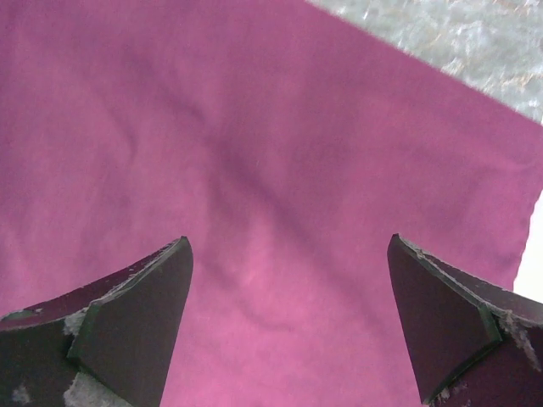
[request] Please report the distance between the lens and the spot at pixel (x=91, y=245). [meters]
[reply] The camera is 0.190m from the spot at pixel (x=91, y=245).
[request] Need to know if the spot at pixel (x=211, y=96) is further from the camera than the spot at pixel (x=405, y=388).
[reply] no
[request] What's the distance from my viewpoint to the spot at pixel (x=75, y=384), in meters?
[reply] That's 0.072m.
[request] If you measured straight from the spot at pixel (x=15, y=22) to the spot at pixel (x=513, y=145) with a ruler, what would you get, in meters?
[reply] I'd say 0.298m.
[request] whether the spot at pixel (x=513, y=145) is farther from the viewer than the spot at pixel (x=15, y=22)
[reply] yes
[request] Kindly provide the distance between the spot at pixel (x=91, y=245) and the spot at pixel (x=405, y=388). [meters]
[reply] 0.233m or so.
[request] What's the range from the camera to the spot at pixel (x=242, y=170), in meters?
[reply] 0.203m.
